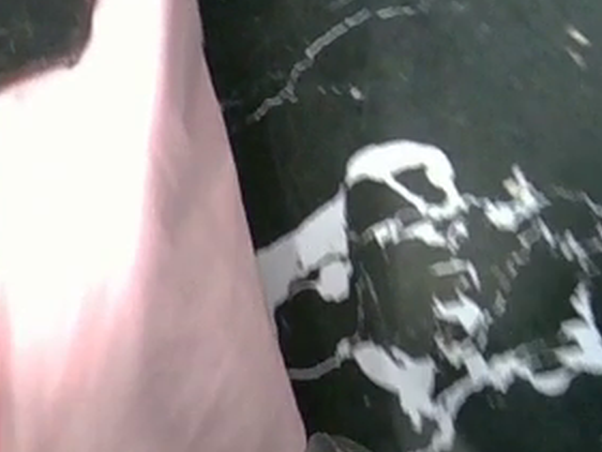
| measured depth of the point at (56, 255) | 143 millimeters |
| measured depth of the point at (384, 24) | 188 millimeters |
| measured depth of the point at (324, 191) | 193 millimeters |
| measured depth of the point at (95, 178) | 146 millimeters |
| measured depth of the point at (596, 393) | 173 millimeters |
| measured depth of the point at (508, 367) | 179 millimeters |
